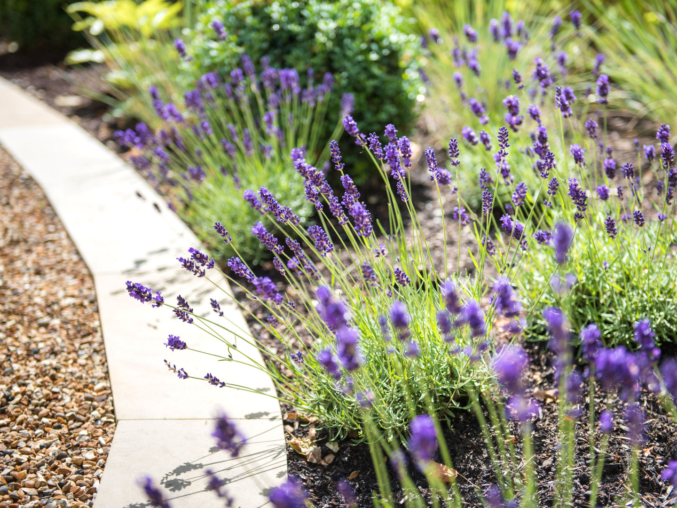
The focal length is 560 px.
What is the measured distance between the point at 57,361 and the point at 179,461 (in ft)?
3.10

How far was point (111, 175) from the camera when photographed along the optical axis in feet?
14.4

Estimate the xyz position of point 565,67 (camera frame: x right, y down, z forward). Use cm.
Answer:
(150, -123, 366)

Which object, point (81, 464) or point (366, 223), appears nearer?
point (366, 223)

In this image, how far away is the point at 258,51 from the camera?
3940 millimetres

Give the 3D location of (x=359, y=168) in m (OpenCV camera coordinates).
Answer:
(0.15, -0.61, 3.99)

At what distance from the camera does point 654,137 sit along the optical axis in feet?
13.7

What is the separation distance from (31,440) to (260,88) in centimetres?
285

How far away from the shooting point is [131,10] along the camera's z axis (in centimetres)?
563

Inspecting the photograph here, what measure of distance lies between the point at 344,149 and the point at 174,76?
1946mm

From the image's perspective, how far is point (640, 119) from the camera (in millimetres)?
4580

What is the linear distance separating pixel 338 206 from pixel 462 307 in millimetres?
524

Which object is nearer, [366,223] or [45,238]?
[366,223]

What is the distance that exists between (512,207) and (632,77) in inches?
91.9

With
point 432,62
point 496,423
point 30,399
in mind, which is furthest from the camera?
point 432,62

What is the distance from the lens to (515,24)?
14.6 feet

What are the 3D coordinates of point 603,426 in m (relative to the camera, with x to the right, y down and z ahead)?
(0.64, 0.42, 1.34)

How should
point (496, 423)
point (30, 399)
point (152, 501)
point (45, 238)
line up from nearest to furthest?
point (152, 501) < point (496, 423) < point (30, 399) < point (45, 238)

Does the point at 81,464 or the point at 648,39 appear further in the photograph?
the point at 648,39

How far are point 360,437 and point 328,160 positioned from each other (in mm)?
2246

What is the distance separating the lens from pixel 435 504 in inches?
53.5

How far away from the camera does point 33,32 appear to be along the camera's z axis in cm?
806

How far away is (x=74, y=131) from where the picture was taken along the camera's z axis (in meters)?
5.35
